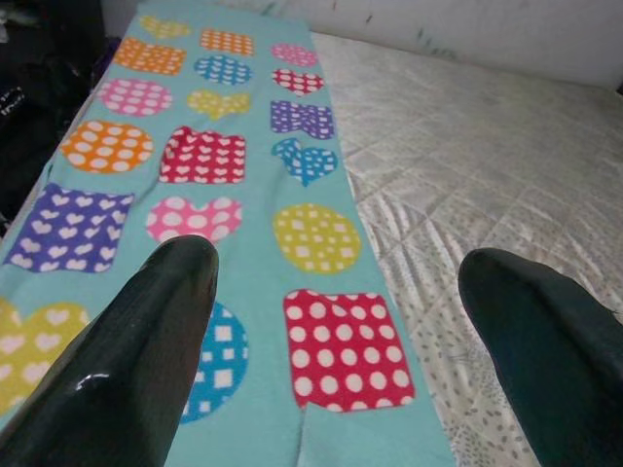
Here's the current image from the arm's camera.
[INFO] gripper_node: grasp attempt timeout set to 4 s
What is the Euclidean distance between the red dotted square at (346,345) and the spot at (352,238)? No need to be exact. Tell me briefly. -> The distance is about 181 mm.
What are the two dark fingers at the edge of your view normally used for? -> They are normally used for gripping and holding objects.
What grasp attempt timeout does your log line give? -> 4 seconds
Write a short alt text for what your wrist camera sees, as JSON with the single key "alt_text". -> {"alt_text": "Two dark gripper fingers above a turquoise cloth printed with colourful patterned hearts, circles and squares, lying on a pale quilted surface."}
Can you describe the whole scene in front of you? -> A long turquoise cloth printed with hearts, circles and squares in bright colours is spread over a pale, quilted-looking surface. Two dark gripper fingers reach in from the bottom of the view. There is a light wall at the back and a dark, cluttered area on the left.
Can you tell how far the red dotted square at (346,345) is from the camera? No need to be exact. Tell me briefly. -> Looks like 448 mm.
